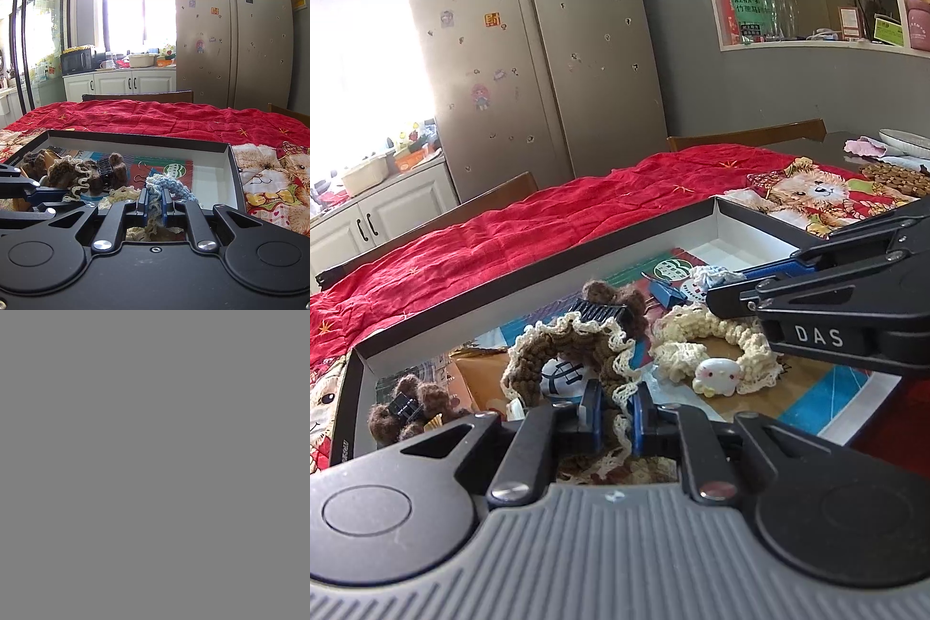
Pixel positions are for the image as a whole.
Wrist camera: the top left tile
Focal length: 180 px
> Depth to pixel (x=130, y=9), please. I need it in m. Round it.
1.60
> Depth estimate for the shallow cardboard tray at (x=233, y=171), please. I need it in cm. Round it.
19
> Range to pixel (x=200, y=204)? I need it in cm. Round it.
17
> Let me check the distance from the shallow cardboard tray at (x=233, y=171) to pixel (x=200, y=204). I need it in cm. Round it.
6
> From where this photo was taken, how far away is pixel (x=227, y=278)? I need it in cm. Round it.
4
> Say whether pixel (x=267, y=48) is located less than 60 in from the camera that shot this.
yes
